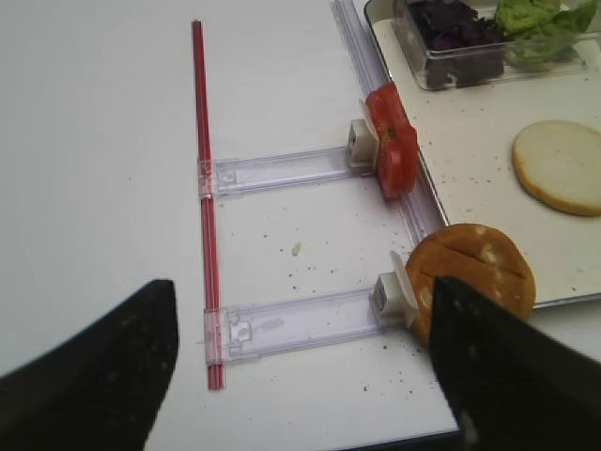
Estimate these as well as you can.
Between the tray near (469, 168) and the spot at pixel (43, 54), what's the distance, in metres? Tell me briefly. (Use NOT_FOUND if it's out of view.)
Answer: Going straight from the tray near (469, 168) to the spot at pixel (43, 54) covers 0.45 m.
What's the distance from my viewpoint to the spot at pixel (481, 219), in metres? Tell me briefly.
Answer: From the lens, the spot at pixel (481, 219) is about 0.38 m away.
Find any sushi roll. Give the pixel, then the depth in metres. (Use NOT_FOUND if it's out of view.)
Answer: NOT_FOUND
